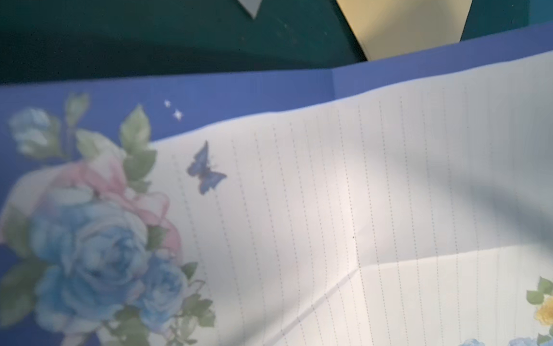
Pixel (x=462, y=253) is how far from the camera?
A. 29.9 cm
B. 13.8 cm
B
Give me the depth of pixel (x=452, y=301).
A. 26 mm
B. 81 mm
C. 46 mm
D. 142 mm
D
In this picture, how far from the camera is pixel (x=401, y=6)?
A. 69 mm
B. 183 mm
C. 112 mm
B
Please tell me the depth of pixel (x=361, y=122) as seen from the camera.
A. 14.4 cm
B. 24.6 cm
A
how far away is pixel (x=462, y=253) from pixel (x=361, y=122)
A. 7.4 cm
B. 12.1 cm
A
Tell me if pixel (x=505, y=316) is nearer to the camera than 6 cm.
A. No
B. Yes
A
